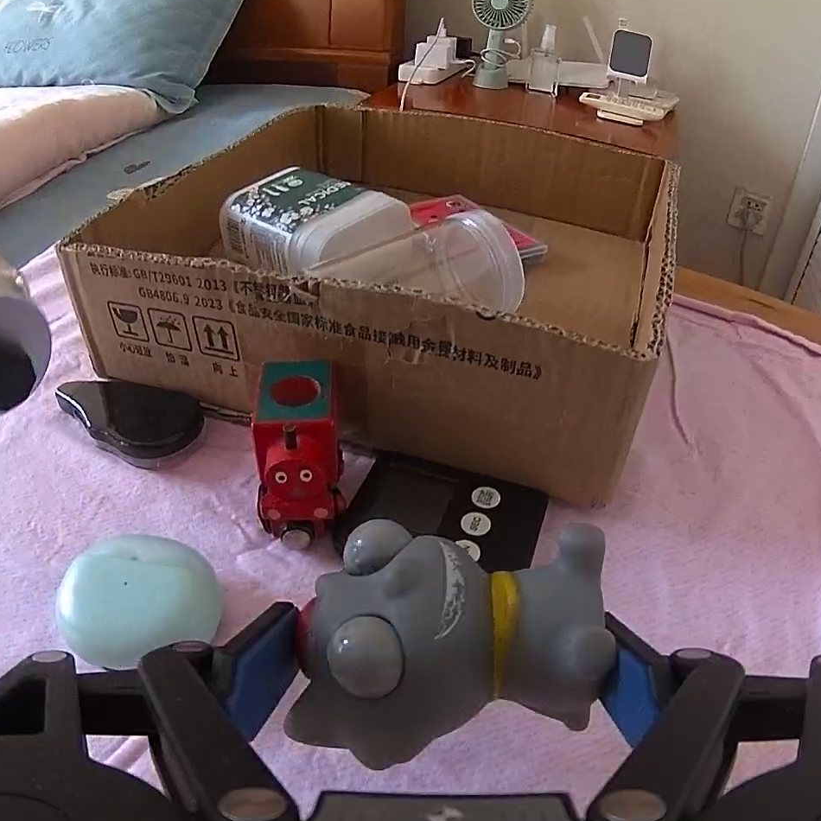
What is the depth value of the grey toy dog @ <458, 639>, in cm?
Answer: 12.1 cm
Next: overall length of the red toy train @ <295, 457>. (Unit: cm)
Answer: 6.5 cm
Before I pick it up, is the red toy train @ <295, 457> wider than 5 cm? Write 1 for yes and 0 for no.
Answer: 0
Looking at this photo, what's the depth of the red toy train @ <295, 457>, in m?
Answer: 0.202 m
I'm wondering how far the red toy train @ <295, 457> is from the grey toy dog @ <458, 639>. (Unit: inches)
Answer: 4.0 in
